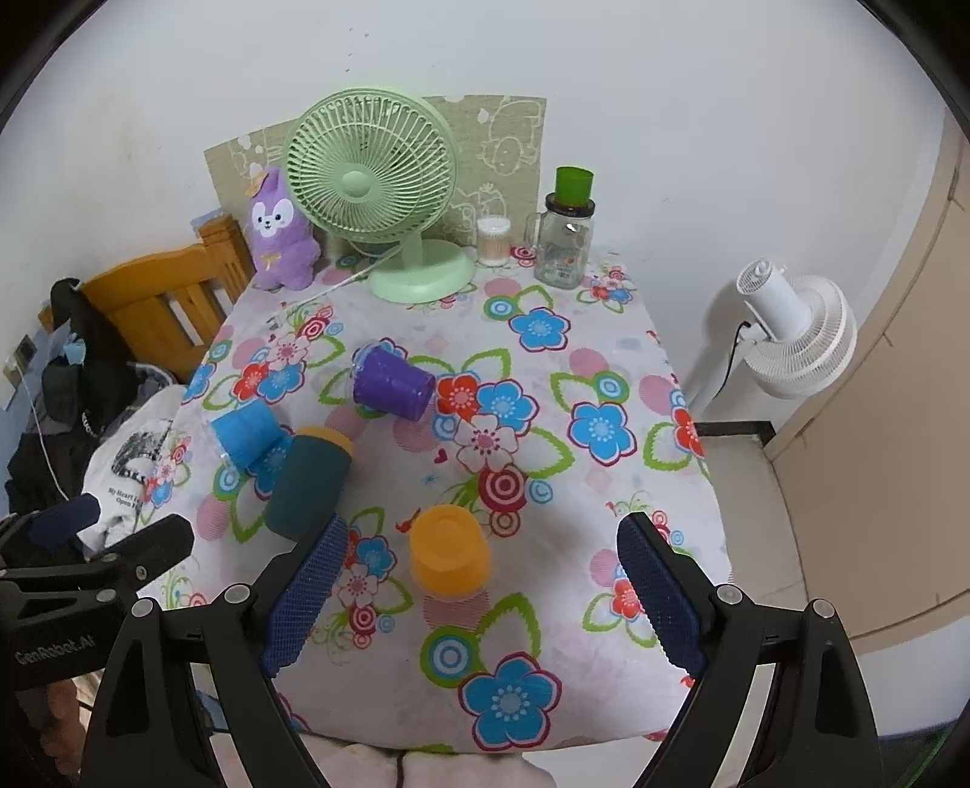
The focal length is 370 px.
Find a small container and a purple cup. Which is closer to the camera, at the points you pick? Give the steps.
Small container: at (493, 228), depth ≈ 54.6 cm
Purple cup: at (388, 384), depth ≈ 37.9 cm
Compare the depths: 37.9 < 54.6
Answer: purple cup
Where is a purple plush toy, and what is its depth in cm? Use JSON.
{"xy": [284, 247], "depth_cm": 51.4}
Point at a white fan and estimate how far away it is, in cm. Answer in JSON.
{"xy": [799, 346], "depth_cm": 51.4}
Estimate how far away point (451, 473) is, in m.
0.379
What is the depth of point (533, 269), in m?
0.594
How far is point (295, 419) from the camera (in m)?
0.420
